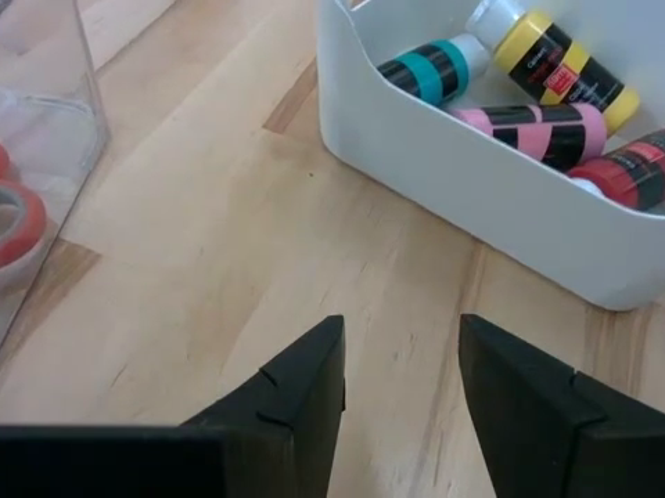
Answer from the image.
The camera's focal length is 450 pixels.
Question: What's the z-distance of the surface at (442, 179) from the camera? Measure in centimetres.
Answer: It's 18.7 centimetres away.

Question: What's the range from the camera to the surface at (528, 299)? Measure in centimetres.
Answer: About 19.0 centimetres from the camera.

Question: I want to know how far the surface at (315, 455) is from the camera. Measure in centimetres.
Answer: Maybe 7.2 centimetres.

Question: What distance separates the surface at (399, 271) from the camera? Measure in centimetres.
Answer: It's roughly 19.2 centimetres from the lens.

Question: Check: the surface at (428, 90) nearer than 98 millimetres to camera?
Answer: no

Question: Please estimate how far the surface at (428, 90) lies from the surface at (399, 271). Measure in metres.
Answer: They're about 0.092 metres apart.

